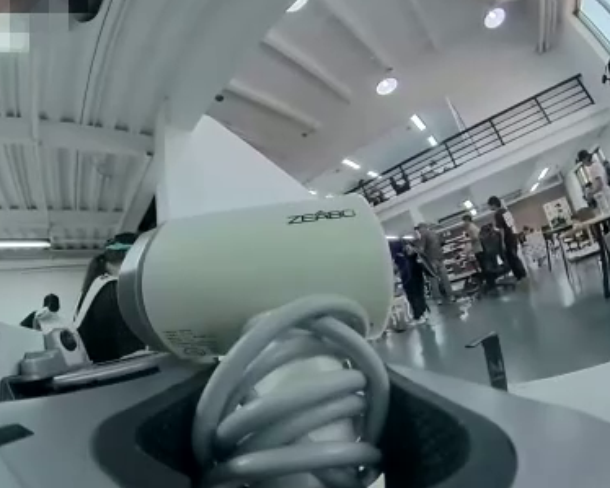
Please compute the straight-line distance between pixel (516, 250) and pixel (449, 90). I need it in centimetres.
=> 456.9 cm.
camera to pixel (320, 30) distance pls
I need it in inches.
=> 178.8 in.
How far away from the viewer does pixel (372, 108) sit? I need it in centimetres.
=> 666.2 cm.
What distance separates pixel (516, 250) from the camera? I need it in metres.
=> 3.549 m.
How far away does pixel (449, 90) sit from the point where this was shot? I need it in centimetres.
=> 533.3 cm.
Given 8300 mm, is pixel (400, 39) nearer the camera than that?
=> Yep.
